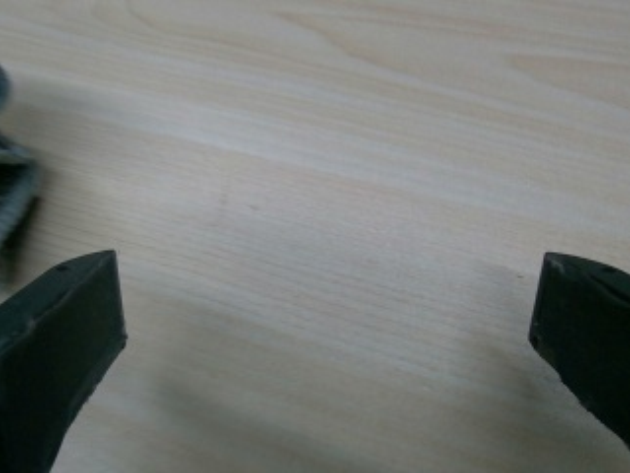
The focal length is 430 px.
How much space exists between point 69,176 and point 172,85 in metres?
0.05

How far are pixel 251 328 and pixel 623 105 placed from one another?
13.7cm

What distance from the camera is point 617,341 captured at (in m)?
0.07

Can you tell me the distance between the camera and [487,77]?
0.493 feet

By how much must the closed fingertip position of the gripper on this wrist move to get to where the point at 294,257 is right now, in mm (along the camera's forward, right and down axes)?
(6, -8, -1)

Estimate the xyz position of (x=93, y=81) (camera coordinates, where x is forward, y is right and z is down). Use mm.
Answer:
(153, -82, -57)

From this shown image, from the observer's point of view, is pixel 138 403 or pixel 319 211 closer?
pixel 138 403

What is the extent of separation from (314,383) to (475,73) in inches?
4.63

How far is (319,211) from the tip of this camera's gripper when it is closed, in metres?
0.02

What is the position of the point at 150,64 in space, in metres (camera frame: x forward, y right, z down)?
(0.157, -0.062, -0.065)

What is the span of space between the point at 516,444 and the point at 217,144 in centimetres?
11.5

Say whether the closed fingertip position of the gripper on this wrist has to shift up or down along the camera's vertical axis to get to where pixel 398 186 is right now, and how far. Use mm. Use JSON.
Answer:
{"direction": "up", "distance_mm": 21}

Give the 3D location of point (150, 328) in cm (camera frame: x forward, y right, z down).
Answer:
(10.9, -4.3, 2.4)

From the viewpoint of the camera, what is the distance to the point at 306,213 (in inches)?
4.92

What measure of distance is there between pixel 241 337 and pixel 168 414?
0.080 feet

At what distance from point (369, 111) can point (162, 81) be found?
75 mm

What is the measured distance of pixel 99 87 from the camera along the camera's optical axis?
15.1cm

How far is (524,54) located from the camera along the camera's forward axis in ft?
0.51

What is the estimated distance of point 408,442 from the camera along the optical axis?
9.7 centimetres

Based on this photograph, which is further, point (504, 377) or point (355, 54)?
point (355, 54)

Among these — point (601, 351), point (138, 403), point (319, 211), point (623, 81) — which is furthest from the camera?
point (623, 81)

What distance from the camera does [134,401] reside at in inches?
3.95

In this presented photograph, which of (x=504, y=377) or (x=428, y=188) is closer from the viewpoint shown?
(x=504, y=377)

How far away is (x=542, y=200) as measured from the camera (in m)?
0.13

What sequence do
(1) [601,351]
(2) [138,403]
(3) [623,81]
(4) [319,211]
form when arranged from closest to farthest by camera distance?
1. (1) [601,351]
2. (2) [138,403]
3. (4) [319,211]
4. (3) [623,81]

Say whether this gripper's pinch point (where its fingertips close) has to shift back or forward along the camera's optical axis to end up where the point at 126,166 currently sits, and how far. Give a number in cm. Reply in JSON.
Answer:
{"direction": "forward", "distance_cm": 2.1}

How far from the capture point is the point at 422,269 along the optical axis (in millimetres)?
117
